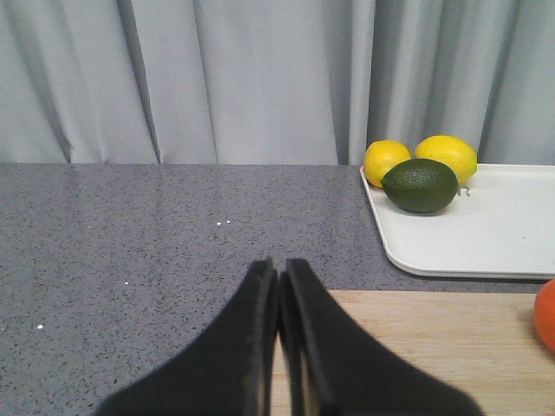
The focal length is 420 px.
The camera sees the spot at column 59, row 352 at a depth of 33 centimeters.
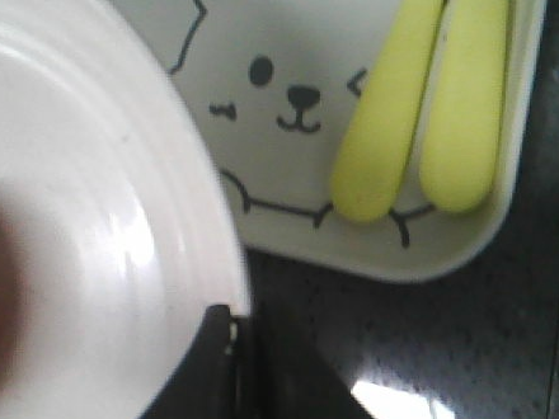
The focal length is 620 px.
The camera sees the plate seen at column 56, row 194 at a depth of 15 centimeters.
